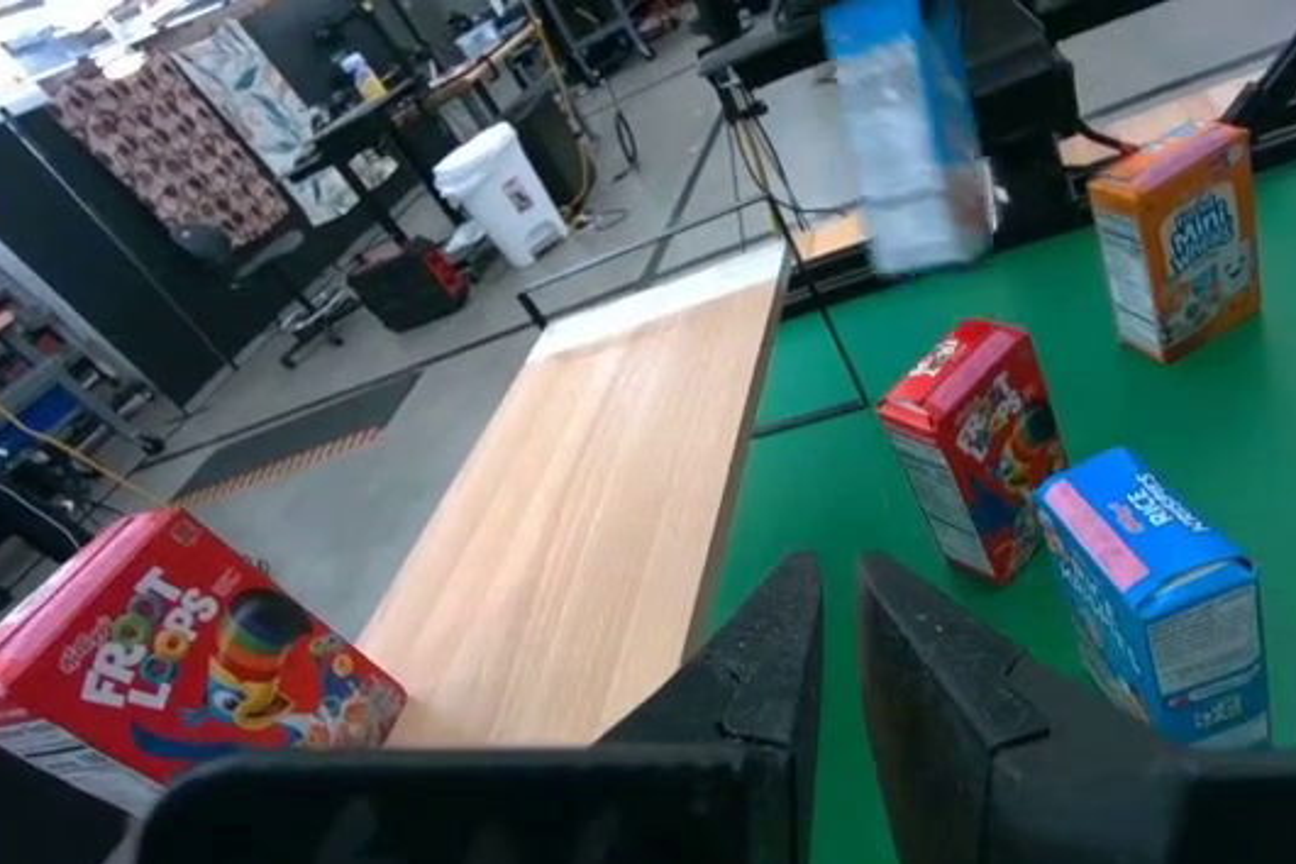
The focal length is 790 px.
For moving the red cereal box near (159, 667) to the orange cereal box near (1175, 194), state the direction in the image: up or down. up
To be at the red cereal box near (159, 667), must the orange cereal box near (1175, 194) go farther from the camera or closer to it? closer
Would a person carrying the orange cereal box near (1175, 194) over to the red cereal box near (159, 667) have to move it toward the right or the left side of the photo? left
